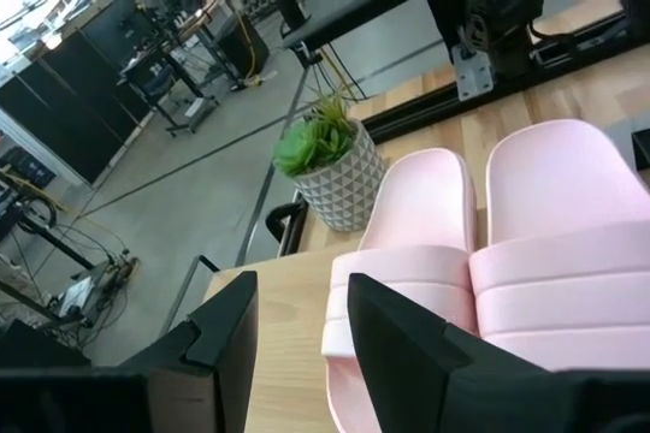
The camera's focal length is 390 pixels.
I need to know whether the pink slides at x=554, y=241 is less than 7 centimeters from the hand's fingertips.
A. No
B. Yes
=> A. No
